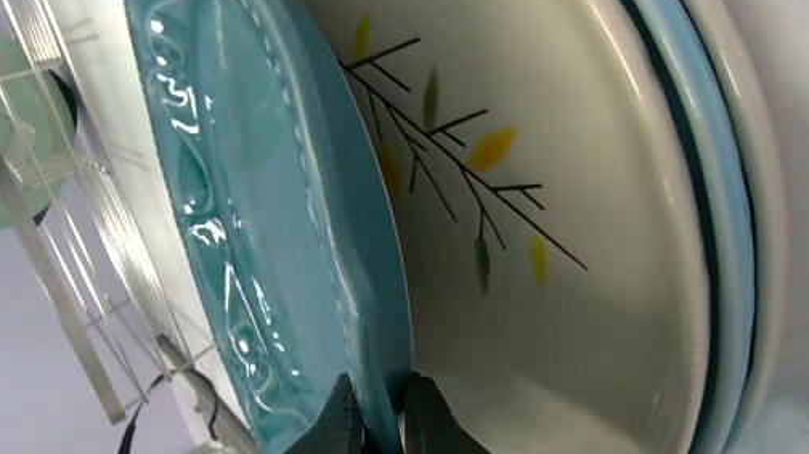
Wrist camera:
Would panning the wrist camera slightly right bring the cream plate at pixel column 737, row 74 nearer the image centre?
yes
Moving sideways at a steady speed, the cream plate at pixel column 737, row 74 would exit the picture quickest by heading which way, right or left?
right
